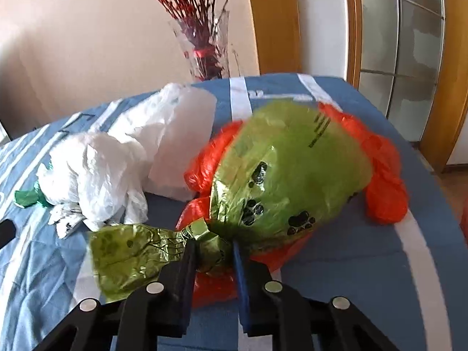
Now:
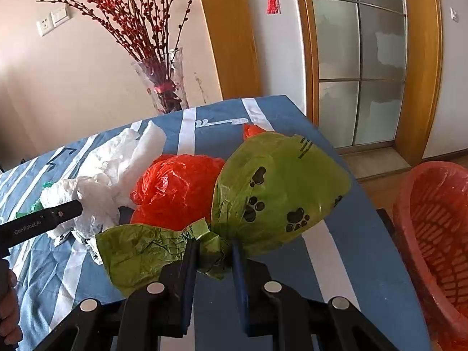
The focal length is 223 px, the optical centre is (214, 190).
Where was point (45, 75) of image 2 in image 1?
[63, 39]
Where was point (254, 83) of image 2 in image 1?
[293, 61]
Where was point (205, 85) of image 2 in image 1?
[242, 59]
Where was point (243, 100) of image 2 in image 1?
[298, 76]
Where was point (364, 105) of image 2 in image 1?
[395, 101]
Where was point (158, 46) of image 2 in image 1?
[204, 5]
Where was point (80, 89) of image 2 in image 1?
[101, 54]
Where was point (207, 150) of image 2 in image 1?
hidden
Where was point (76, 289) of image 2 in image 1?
hidden
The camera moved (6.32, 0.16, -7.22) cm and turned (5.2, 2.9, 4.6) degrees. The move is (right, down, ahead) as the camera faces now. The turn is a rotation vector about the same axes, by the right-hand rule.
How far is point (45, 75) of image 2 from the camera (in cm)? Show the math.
Match in image 1: (63, 39)
Lens distortion: too large to triangulate
Depth by eye ≈ 69.3 cm
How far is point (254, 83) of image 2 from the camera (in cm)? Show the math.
Match in image 1: (293, 61)
Lens distortion: too large to triangulate
Depth by eye ≈ 80.6 cm
